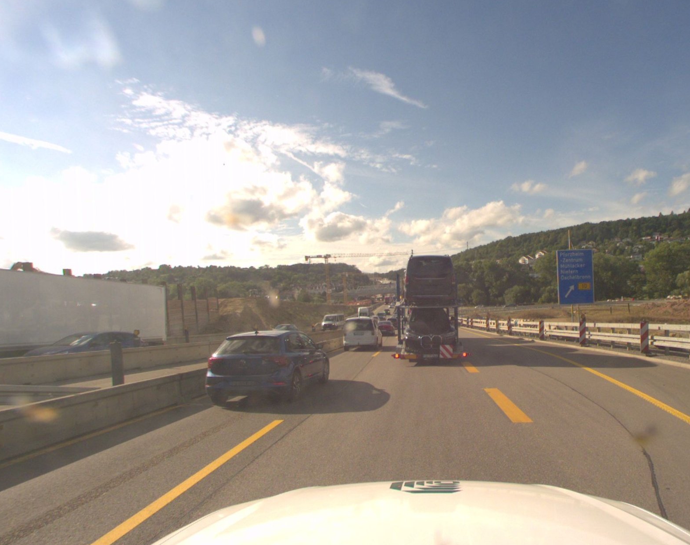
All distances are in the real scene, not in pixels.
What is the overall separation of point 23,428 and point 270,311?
199 ft

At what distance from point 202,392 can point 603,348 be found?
15.6 meters

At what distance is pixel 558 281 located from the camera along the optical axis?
2195 centimetres

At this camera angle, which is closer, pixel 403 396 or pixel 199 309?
pixel 403 396

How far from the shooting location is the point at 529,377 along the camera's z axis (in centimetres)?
1004

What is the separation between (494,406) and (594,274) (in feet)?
61.1

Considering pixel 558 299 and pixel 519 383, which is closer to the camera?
pixel 519 383

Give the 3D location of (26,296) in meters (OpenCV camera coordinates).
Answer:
(-12.95, 1.13, 20.37)

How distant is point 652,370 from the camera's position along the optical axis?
997cm

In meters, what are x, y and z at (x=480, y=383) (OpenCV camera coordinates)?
(3.23, 2.58, 9.52)

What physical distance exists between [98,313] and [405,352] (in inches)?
655

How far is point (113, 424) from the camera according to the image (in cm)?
737

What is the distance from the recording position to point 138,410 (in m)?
7.97

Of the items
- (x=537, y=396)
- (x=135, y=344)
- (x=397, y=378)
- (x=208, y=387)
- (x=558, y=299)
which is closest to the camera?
(x=537, y=396)

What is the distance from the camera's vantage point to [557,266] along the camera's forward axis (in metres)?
21.7

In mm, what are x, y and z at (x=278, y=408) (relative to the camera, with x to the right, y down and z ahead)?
(-1187, 2519, 8076)

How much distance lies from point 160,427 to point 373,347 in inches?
628

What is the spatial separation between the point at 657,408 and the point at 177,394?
29.6ft

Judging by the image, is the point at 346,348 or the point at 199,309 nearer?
the point at 346,348

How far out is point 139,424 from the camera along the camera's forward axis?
7.51 metres

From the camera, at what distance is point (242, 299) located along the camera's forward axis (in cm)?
6654

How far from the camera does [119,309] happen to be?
2468 centimetres

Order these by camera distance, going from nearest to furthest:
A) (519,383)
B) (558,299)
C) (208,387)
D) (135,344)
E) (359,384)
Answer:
(208,387) → (519,383) → (359,384) → (135,344) → (558,299)
